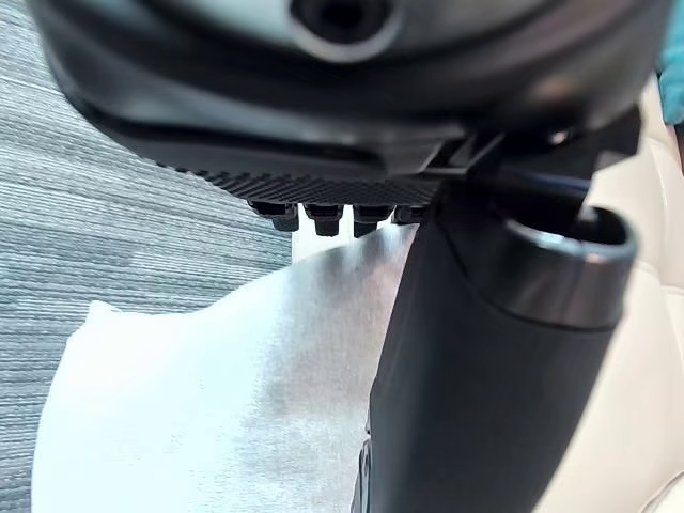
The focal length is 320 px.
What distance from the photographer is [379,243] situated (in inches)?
5.72

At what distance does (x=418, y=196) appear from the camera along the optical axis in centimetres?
7.2

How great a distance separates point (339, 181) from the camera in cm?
6.4

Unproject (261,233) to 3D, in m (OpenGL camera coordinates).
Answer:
(-0.143, 0.063, -0.485)

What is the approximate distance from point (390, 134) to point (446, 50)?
0.012 meters

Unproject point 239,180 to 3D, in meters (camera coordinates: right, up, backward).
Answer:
(-0.024, 0.020, -0.068)

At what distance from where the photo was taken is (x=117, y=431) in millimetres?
144

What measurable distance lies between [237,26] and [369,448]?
9.9 cm

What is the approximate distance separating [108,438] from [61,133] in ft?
1.317

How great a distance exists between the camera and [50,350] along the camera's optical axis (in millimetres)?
332

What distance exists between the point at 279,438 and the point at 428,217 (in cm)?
12.4

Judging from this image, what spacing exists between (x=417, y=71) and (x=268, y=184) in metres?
0.041

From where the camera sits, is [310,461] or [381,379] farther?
[310,461]

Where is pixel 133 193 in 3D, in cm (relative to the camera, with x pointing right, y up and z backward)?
(-27.8, 10.2, -39.9)

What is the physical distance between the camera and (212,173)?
0.211ft

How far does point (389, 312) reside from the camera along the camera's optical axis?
0.135 m

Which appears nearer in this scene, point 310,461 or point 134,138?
point 134,138

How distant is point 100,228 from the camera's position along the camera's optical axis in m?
0.375

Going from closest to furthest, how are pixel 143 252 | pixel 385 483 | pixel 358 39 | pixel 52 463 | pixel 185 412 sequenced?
1. pixel 358 39
2. pixel 385 483
3. pixel 185 412
4. pixel 52 463
5. pixel 143 252

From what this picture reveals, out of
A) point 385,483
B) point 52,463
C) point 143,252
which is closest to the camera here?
point 385,483

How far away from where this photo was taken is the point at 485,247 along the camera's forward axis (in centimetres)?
4.6

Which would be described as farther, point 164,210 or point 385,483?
point 164,210

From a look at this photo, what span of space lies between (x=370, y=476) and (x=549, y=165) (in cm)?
7.8
